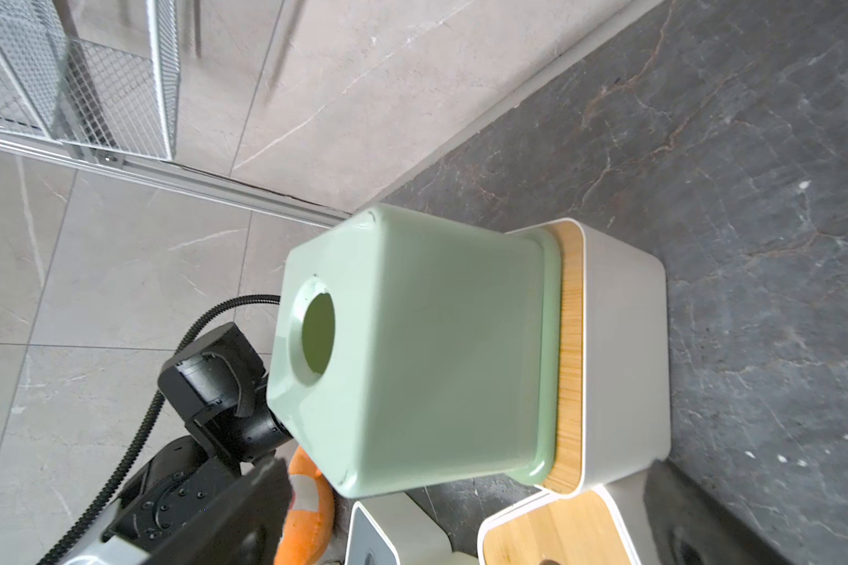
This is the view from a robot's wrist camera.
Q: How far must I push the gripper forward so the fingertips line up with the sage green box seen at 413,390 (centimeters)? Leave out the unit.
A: 2.6
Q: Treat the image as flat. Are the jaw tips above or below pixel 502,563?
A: above
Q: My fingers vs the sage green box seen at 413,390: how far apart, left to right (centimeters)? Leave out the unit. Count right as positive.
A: -2.0
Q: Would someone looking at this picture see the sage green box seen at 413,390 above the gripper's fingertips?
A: yes
